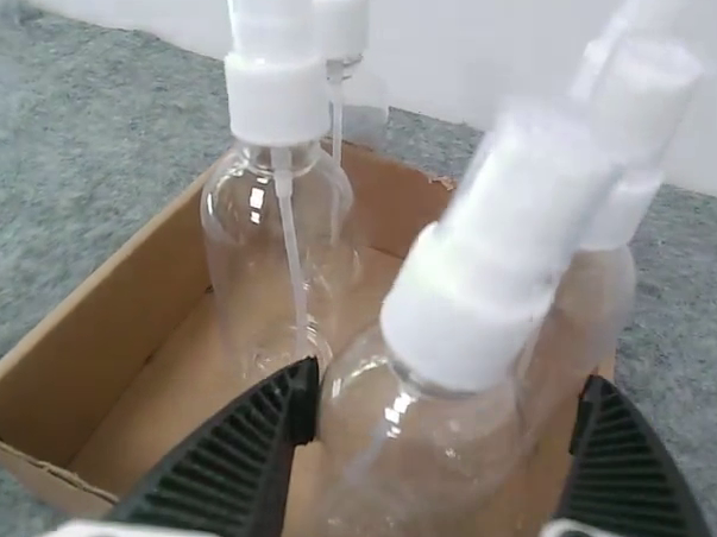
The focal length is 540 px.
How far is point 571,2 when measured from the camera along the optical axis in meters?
0.344

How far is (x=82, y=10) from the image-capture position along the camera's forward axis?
1.508ft

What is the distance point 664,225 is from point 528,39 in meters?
0.153

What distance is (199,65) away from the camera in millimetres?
420

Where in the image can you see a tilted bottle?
(480, 324)

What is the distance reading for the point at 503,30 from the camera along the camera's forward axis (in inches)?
14.59

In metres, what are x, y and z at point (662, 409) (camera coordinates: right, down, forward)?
(0.144, 0.067, 0.257)

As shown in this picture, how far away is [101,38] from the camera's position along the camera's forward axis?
43.4cm

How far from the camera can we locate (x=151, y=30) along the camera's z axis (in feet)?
1.477

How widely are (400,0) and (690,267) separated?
0.261 meters

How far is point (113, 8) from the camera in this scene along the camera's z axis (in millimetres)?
451

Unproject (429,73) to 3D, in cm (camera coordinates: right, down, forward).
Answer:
(5.5, -15.0, 41.2)

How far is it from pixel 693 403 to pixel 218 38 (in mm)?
411

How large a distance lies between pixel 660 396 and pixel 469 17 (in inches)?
10.65

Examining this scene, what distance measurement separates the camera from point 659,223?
0.351m
